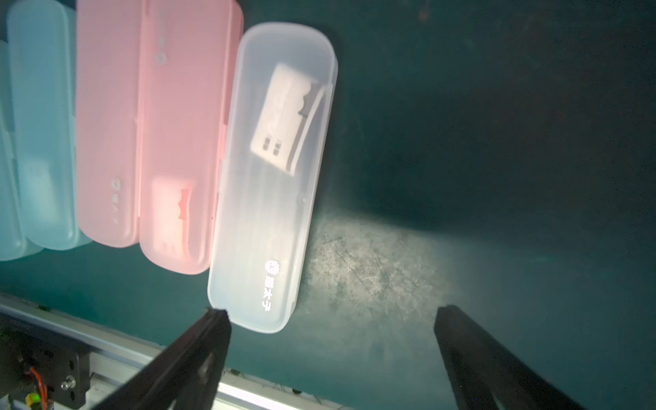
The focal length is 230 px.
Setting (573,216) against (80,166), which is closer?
(573,216)

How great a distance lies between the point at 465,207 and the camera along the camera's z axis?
0.537 feet

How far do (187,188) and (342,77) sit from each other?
0.501 ft

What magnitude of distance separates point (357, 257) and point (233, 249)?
4.09 inches

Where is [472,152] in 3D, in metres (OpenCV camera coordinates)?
(0.102, -0.029, 0.160)

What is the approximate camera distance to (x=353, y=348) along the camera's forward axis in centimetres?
18.9

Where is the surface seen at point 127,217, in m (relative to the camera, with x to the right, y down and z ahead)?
(-0.179, 0.017, 0.206)

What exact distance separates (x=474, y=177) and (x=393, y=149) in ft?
0.190

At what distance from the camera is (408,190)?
0.170 meters

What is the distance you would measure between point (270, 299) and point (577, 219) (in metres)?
0.225

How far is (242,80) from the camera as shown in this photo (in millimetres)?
180

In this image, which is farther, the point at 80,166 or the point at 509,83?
the point at 80,166

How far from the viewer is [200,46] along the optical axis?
7.14 inches

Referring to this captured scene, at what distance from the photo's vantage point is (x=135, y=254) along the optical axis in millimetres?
228

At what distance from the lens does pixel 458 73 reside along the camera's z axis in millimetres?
158

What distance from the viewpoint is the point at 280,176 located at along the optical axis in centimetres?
18.1

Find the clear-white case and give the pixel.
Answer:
(273, 178)
